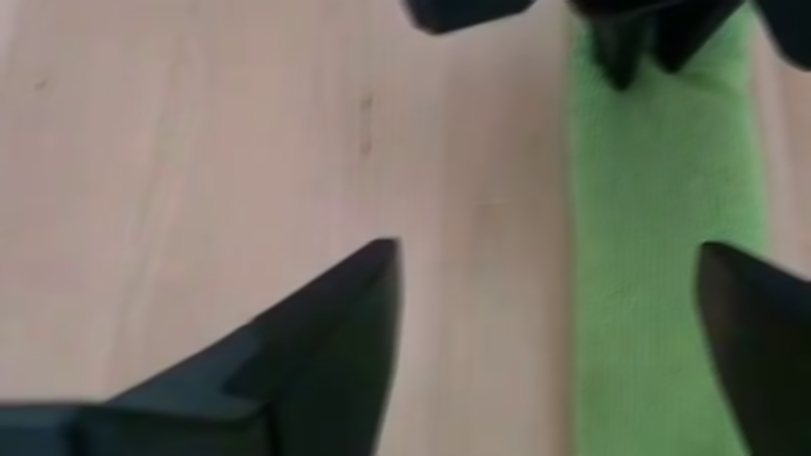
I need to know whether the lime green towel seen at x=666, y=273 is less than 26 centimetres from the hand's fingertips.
Yes
